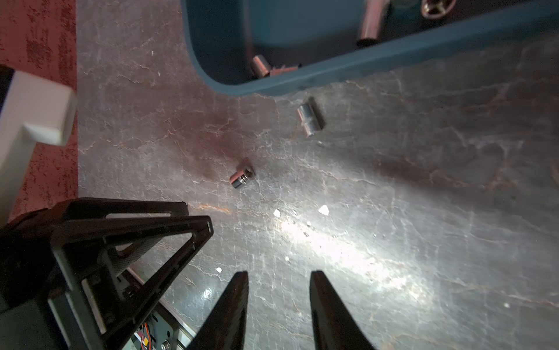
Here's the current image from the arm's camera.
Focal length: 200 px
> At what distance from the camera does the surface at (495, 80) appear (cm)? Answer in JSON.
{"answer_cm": 11.9}
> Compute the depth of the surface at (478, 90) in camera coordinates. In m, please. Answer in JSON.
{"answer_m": 0.123}
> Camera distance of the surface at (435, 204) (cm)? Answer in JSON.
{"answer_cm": 13.9}
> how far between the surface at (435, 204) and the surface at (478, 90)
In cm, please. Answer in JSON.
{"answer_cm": 7.2}
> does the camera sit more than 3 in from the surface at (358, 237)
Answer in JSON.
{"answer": true}
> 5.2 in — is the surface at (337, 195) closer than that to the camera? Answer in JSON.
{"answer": false}
